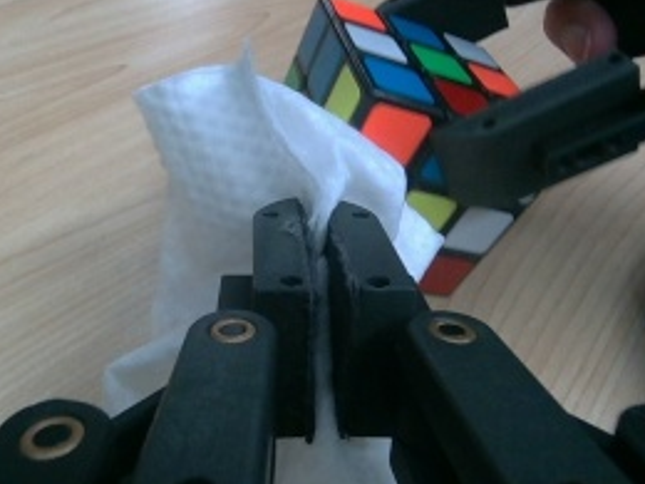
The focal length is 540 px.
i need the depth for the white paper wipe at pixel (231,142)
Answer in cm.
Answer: 8.6
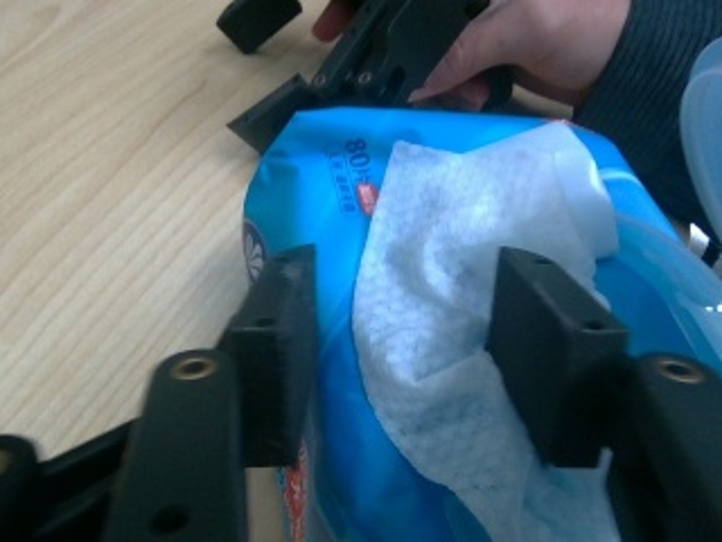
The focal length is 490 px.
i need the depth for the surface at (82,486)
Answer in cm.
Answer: 6.4
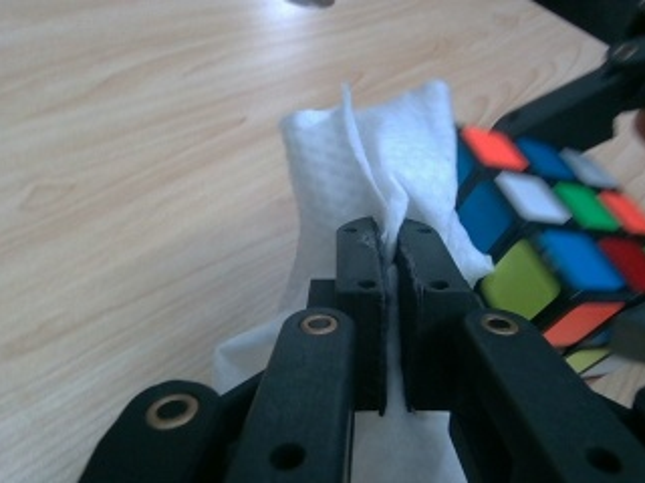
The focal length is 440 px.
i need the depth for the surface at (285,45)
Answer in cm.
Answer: 29.4
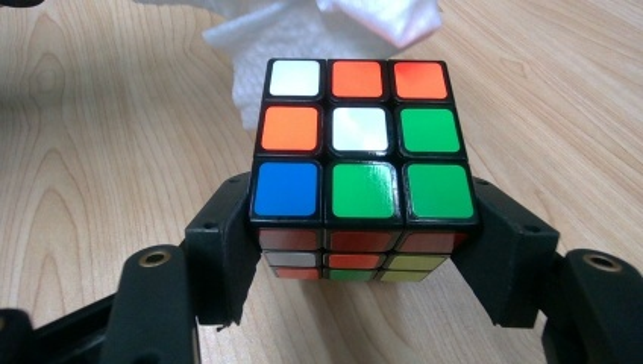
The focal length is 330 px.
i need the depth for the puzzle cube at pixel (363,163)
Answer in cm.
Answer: 7.4
